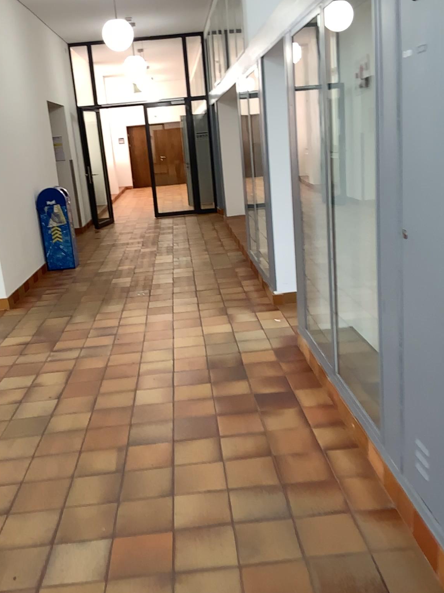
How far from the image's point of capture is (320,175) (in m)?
4.10

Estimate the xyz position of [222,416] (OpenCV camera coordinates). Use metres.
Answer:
(0.00, 0.69, 3.56)

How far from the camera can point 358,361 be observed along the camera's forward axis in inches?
147

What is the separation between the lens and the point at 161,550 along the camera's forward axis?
2444 millimetres

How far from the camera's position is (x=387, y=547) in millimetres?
2371

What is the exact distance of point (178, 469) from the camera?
303 centimetres

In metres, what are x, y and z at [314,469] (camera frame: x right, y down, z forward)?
(0.44, 0.81, 2.95)

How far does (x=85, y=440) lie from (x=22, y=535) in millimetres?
836

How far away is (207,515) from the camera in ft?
8.69

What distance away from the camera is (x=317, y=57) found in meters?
3.88

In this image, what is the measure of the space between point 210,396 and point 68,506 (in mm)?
1278

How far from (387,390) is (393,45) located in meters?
1.36

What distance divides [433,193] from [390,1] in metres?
0.71

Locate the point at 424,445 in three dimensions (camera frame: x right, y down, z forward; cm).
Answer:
(73, 54, 225)

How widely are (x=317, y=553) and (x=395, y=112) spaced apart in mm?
1653

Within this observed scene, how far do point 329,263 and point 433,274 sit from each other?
7.96 feet

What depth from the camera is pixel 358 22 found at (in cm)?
338

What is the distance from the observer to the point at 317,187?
4.12 metres
